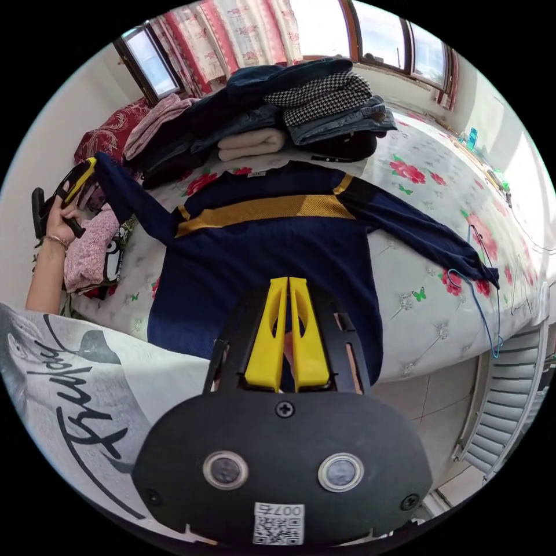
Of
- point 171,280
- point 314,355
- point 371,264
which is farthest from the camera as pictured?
point 171,280

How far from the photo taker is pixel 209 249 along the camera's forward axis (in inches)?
14.65

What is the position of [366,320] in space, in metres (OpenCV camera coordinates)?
(0.158, 0.069, 0.264)

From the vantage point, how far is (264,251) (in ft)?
1.13

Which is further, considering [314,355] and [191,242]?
[191,242]

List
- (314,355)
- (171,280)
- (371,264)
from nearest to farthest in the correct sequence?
(314,355), (371,264), (171,280)

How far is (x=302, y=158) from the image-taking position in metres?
0.45

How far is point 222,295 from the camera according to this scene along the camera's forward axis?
32.6 cm

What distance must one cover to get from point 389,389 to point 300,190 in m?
0.50

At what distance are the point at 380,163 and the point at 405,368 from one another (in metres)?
0.60

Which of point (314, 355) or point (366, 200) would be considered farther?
point (366, 200)

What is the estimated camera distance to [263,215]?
380 millimetres

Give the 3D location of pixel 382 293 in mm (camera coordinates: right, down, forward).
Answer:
(200, 22, 276)

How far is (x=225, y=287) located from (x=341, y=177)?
1.395 ft

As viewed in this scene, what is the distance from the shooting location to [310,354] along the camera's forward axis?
0.07 m

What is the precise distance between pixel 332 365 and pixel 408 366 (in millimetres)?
307

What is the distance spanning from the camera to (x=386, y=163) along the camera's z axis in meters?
0.40

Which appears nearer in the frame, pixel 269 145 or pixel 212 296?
pixel 212 296

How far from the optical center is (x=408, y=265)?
284 millimetres

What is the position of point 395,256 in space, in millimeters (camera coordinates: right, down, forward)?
(252, -56, 295)

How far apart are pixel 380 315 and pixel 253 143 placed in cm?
62.9

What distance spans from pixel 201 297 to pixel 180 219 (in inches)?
11.31

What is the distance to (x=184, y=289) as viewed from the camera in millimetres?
350
